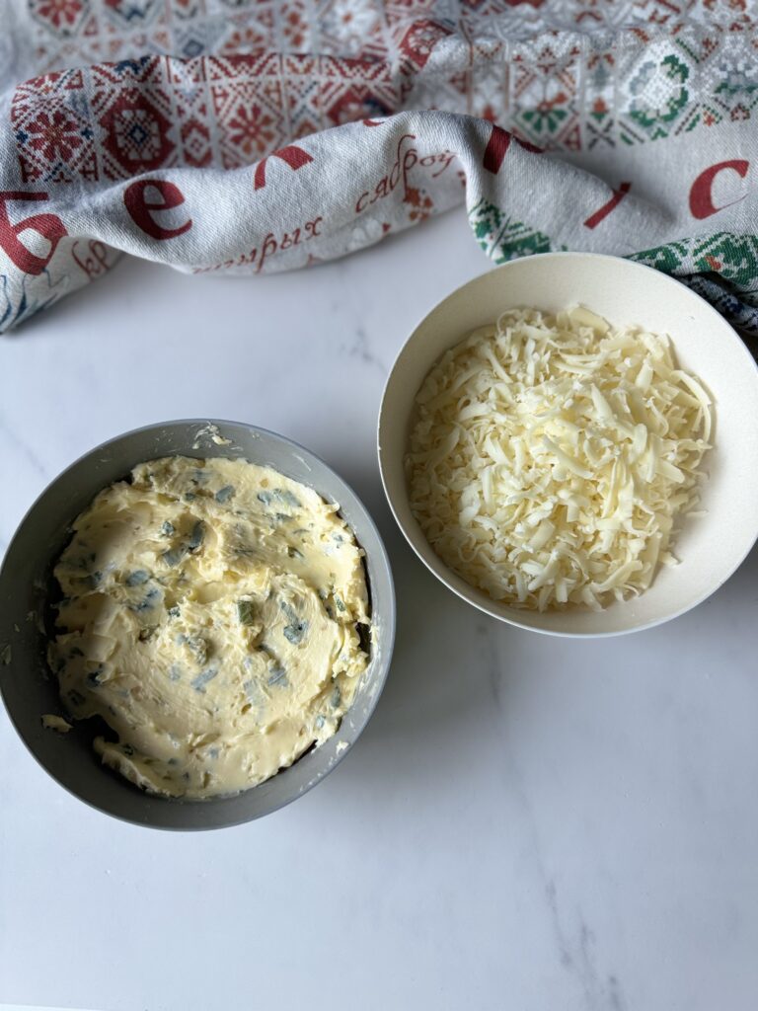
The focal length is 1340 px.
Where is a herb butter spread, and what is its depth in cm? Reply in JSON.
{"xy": [210, 624], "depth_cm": 51.9}
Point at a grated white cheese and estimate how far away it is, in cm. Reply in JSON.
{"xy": [557, 458], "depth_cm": 50.2}
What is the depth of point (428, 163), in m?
0.543
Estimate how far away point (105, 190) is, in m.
0.554
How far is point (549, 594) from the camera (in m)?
0.516
